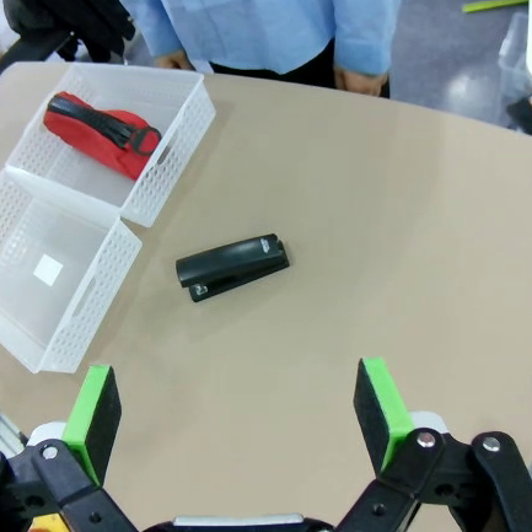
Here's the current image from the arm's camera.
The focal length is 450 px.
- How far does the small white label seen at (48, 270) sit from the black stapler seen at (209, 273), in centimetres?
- about 29.0 cm
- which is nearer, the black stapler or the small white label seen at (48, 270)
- the black stapler
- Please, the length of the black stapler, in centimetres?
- about 11.2 cm
